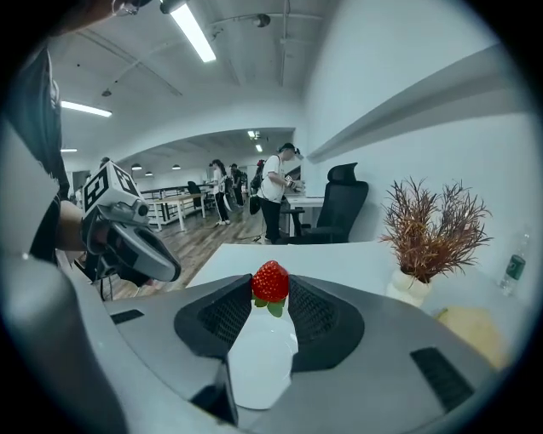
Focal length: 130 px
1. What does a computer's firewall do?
Filters network traffic to block threats
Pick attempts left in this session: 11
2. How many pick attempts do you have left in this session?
11 pick attempts
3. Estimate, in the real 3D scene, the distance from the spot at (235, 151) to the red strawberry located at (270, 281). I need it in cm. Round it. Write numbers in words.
Four hundred sixty-eight centimetres.
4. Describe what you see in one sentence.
A gripper holds a red strawberry above a white table in a bright office, with a plant in a white pot on the right and people standing near desks in the background.
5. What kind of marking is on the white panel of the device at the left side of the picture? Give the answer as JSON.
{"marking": "black and white square marker pattern"}
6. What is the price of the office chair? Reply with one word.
Unknown
